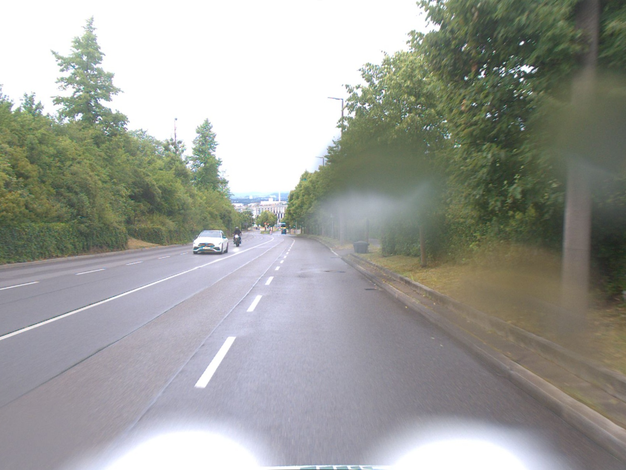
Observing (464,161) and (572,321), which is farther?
(464,161)

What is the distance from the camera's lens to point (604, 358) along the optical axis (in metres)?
6.17

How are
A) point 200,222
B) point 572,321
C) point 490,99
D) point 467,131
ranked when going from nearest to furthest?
point 572,321
point 490,99
point 467,131
point 200,222

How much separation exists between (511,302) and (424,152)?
9.81m

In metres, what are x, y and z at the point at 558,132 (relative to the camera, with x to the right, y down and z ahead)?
(3.16, -1.26, 8.10)

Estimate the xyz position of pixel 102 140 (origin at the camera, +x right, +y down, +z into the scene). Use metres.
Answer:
(-14.65, -6.31, 44.09)

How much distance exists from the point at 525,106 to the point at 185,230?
55271 mm

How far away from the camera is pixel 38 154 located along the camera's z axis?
3132cm

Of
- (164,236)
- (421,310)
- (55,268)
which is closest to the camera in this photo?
(421,310)

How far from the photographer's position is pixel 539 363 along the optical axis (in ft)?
22.2

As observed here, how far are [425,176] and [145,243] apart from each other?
33688mm

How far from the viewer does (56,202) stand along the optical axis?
29987mm

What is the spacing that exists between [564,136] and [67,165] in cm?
3116

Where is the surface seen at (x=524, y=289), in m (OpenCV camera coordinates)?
(3.81, 0.94, 11.33)

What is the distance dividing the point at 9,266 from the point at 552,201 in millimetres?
21092

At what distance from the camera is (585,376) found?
608cm

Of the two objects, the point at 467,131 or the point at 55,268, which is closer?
the point at 467,131

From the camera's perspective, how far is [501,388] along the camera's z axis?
21.2 ft

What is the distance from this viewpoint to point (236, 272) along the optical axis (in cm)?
2317

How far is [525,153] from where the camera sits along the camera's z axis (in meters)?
8.61

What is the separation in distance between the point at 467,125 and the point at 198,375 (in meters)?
5.21

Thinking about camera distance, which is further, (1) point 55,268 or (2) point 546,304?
(1) point 55,268

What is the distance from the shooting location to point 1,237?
938 inches
